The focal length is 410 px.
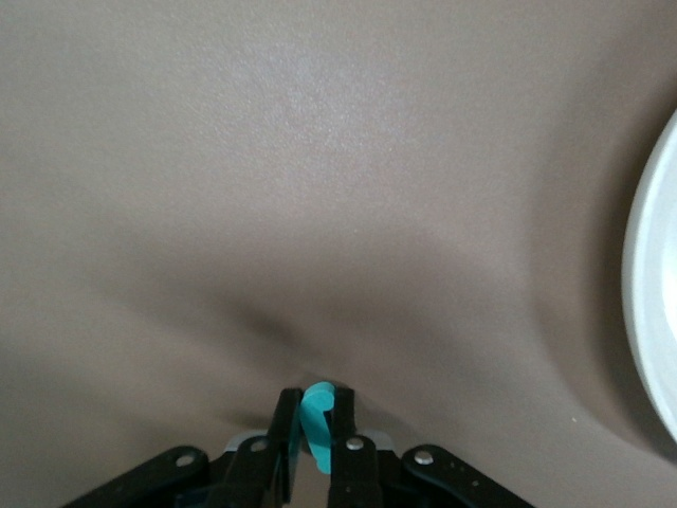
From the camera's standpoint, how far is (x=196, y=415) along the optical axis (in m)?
0.16

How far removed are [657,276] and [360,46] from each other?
133 mm

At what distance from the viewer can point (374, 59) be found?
143 millimetres

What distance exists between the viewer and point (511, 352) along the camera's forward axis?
0.529 feet

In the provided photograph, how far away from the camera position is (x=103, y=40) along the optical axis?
14.1 centimetres

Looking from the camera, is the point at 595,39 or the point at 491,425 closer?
the point at 595,39

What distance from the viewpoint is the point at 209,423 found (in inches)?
6.40

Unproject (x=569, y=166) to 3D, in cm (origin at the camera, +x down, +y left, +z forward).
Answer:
(-3.4, -8.5, 15.2)

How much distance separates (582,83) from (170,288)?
16.8 cm

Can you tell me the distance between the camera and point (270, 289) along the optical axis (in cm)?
15.6

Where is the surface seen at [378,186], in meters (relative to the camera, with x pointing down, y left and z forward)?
(-0.026, -0.013, 0.151)

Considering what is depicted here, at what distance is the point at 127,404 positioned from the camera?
0.526 ft

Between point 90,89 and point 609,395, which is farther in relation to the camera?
point 609,395

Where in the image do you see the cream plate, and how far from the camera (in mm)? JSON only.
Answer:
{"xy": [647, 286], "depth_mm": 143}

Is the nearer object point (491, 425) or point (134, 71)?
point (134, 71)

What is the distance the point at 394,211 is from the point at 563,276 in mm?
71

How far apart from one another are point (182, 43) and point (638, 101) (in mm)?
165

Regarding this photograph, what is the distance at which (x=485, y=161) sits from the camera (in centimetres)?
15.0
